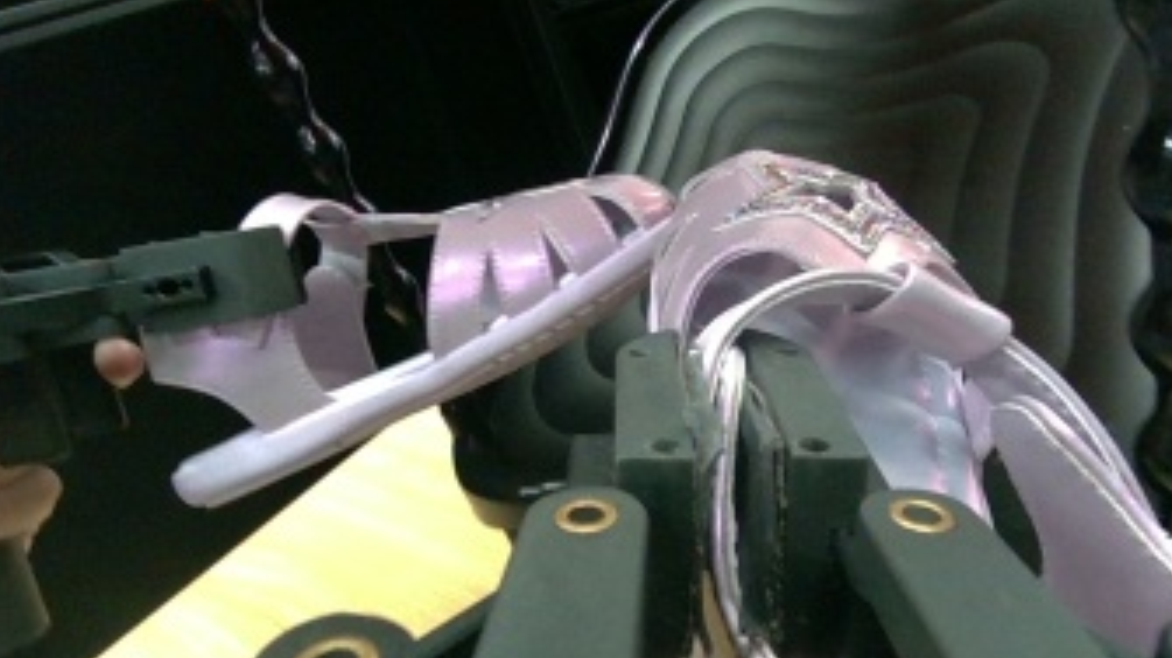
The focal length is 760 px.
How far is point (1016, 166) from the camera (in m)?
0.242
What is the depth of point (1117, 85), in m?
0.235
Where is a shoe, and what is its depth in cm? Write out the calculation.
Position in the image: (544, 253)
Edge pixels: (181, 384), (620, 175)
Span in the image = √((620 - 181)² + (384 - 175)²) = 486 px
True span ≈ 14.0 cm
Distance from the camera = focal length × true span / span in the image = 760 × 14.0 / 486 = 21.9 cm
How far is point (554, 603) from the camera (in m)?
0.059
